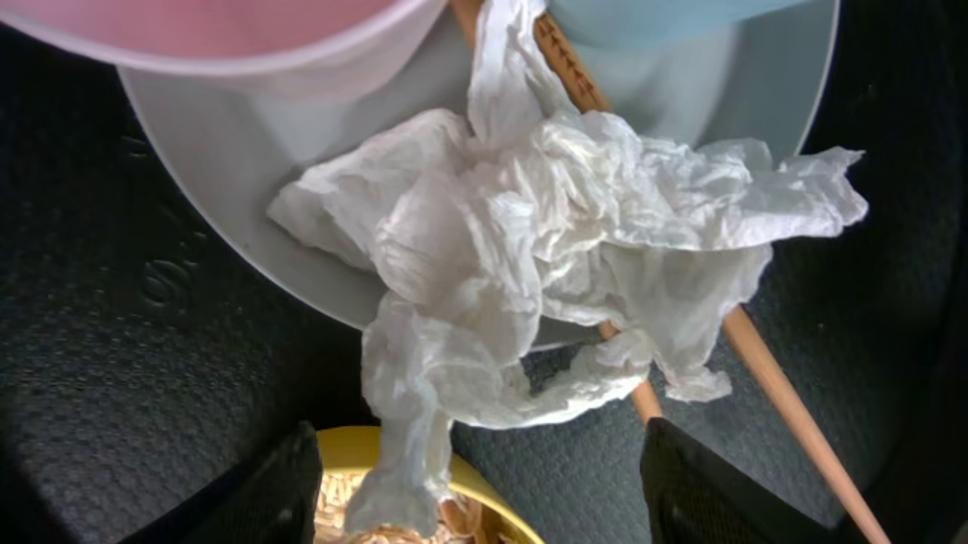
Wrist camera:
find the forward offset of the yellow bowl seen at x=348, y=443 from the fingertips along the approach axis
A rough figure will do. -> 3 centimeters
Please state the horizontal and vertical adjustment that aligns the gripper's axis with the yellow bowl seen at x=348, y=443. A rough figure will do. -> 4 centimeters left, 3 centimeters down
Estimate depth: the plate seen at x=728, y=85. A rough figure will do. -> 15 centimeters
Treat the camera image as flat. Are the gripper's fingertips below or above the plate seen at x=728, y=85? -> below
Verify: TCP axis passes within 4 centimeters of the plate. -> no
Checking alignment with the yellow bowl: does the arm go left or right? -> left
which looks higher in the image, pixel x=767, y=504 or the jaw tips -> the jaw tips
